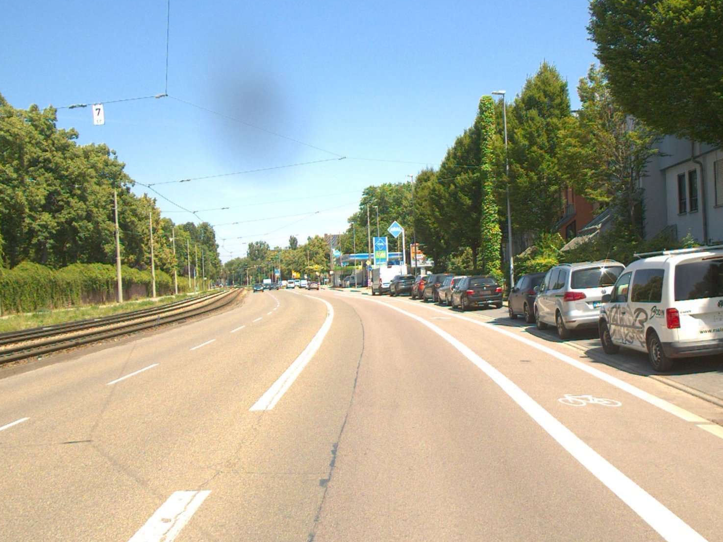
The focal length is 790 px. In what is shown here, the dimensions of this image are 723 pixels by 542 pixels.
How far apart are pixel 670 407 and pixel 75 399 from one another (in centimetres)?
851

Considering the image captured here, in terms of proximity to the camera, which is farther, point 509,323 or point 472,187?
point 472,187

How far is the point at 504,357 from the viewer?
14981 mm

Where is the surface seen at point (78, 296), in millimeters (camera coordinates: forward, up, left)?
(63164, -1933, 22201)

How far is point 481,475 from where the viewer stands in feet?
20.8

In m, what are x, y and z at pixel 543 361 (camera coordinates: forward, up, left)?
(14.47, -1.59, -3.37)

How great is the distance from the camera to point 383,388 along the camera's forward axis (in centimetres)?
1095

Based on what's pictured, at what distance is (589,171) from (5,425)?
22.7 metres

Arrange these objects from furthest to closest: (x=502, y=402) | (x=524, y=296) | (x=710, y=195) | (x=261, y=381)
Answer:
(x=710, y=195) → (x=524, y=296) → (x=261, y=381) → (x=502, y=402)

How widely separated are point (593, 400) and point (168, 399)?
577cm

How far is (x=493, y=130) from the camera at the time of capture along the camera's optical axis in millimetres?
49220

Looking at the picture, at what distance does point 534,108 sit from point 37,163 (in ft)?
144

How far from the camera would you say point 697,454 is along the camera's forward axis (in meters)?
7.08

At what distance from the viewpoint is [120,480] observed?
6.56 m

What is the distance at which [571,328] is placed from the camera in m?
18.6

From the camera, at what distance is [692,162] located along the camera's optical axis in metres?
29.3

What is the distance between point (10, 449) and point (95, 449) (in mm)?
1068

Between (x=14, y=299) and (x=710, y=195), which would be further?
(x=14, y=299)

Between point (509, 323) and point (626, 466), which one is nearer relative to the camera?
point (626, 466)

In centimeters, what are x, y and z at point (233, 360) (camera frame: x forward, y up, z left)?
(1606, -173, 257)

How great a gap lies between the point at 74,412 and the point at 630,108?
1694cm

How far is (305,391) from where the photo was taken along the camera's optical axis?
10.8 m

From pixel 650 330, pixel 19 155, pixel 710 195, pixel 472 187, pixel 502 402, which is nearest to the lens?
pixel 502 402
